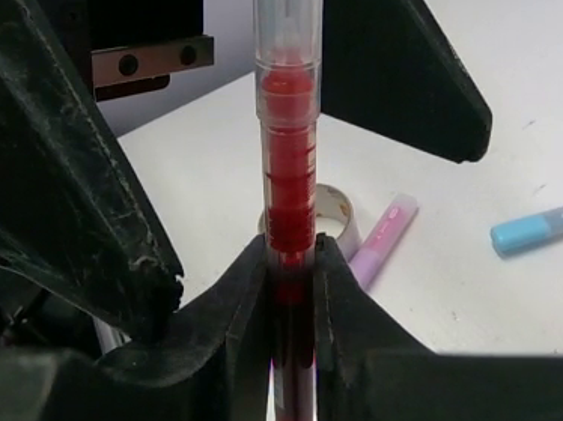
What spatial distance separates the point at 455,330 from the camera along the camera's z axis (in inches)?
18.07

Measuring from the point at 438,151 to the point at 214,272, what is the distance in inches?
17.14

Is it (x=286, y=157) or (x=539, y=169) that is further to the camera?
(x=539, y=169)

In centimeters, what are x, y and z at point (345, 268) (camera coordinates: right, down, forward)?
(1.3, 1.1, 11.8)

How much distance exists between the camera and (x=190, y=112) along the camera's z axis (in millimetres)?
736

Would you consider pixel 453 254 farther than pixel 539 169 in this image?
No

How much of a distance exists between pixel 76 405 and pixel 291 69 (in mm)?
68

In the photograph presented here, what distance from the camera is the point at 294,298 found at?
0.122 metres

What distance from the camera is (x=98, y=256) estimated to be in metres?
0.081

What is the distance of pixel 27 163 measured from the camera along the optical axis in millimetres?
84

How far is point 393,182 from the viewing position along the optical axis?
1.885 ft

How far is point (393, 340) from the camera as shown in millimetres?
83

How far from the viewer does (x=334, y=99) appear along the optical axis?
0.161 m

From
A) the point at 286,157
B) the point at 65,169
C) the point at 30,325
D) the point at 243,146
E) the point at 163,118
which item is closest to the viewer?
the point at 65,169

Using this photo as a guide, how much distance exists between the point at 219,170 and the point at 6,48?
572 millimetres

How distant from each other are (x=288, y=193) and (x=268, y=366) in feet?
0.134

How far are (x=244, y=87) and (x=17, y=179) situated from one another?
26.33 inches

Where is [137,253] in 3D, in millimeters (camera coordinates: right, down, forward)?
(-18, 5, 78)

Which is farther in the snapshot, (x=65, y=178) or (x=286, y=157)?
(x=286, y=157)

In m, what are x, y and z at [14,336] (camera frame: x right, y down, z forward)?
(-0.219, 0.103, 0.504)

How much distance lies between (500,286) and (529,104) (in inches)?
8.90

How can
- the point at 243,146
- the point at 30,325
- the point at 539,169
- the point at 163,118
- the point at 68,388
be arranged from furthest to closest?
the point at 163,118, the point at 243,146, the point at 539,169, the point at 30,325, the point at 68,388

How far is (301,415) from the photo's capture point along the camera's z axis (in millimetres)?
138
